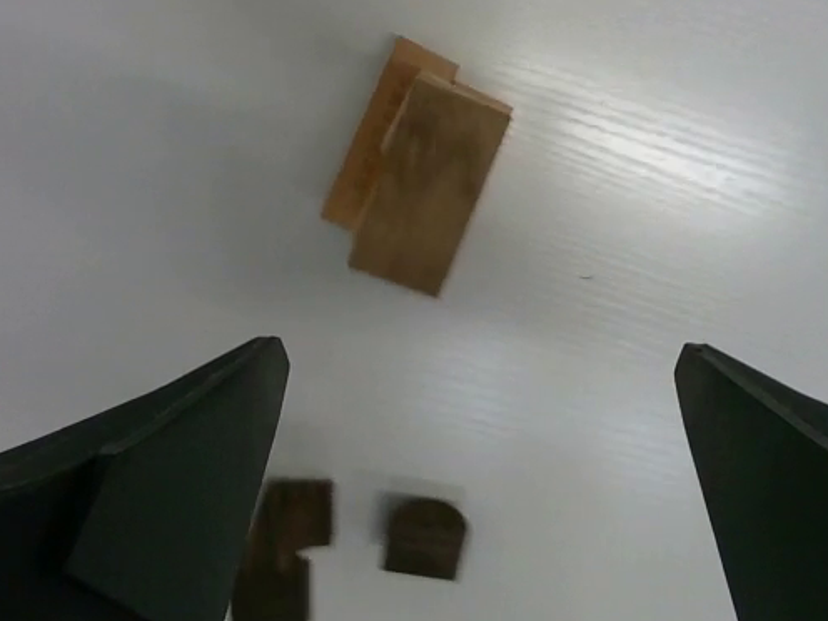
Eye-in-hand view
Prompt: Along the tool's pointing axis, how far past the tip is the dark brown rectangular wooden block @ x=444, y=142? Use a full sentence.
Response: Moving straight along its axis, the tool tip reaches the level of the dark brown rectangular wooden block @ x=444, y=142 after 2.7 inches.

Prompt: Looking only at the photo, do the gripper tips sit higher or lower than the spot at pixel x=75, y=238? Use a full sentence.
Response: In the photo, the gripper tips appear lower than the spot at pixel x=75, y=238.

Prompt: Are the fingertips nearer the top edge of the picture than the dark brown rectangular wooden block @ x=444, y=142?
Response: No.

